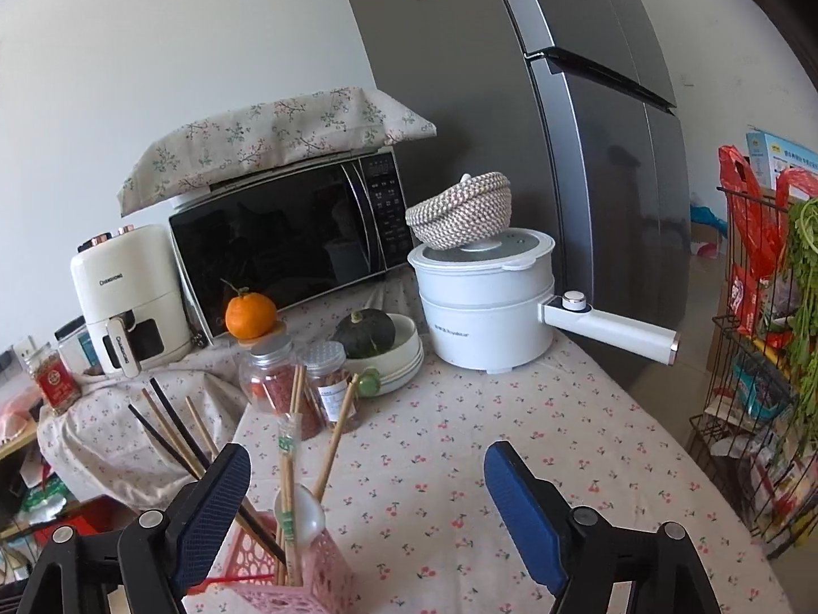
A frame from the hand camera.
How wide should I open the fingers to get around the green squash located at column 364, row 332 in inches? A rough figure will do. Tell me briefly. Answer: About 4 in.
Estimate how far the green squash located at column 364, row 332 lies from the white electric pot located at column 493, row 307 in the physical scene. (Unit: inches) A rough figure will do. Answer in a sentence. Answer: I get 8 in.
